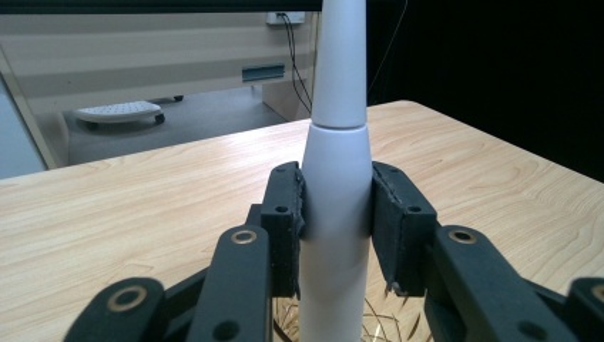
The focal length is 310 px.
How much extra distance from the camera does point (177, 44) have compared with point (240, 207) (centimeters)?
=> about 86.3cm
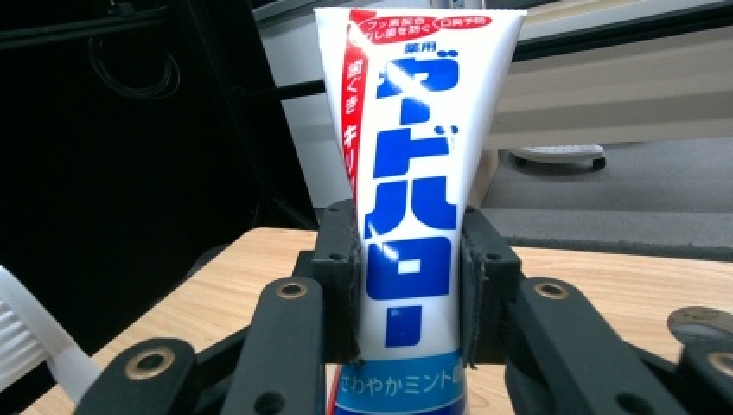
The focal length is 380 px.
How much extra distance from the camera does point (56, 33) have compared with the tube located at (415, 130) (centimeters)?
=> about 90.3cm
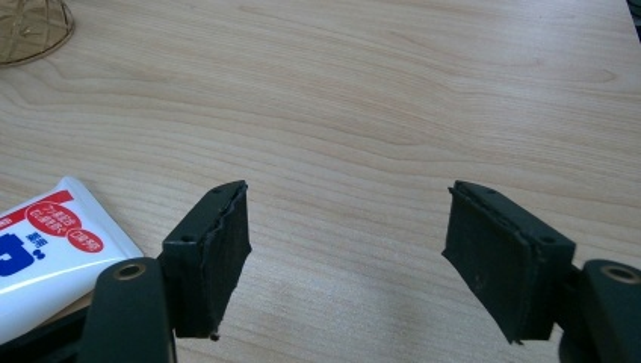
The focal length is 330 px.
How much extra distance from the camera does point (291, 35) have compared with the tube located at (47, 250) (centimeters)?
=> about 10.3cm
